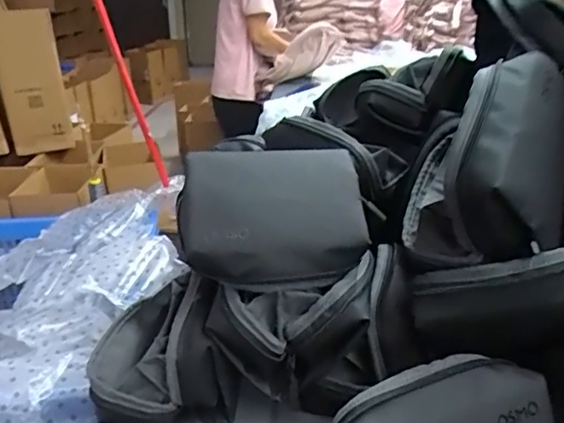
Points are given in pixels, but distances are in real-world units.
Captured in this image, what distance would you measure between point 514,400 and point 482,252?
0.105 metres

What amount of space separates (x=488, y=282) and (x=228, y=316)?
21.1 cm

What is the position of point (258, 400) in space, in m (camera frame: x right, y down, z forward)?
(-0.023, 0.187, 0.523)

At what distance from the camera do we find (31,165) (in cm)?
260.9

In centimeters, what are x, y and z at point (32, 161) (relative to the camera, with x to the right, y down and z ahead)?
(-126.1, -25.2, 264.4)

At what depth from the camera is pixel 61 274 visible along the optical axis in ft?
5.088

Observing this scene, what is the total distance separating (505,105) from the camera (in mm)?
381

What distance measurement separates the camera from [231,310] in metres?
0.453

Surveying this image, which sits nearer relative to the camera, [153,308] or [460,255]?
[460,255]

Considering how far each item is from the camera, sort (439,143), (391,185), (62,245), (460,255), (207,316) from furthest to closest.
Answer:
(62,245) → (391,185) → (439,143) → (207,316) → (460,255)

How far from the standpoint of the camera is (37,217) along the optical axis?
2071 millimetres

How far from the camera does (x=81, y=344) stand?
1.277 metres

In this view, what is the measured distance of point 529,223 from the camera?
371 millimetres

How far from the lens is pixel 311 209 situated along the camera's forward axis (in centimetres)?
45.7

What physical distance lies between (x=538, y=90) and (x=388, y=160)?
260 millimetres

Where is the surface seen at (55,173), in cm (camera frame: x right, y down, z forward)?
(-107.5, -18.0, 248.5)

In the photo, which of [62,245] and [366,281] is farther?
[62,245]

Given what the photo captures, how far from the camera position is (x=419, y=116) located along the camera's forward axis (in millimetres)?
687

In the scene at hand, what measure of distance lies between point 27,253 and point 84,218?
0.233 m

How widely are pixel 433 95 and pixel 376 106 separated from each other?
7.5cm

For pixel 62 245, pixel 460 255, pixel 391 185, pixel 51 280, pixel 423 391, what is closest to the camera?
pixel 423 391

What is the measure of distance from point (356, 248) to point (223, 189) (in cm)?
12.5

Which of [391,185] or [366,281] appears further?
[391,185]
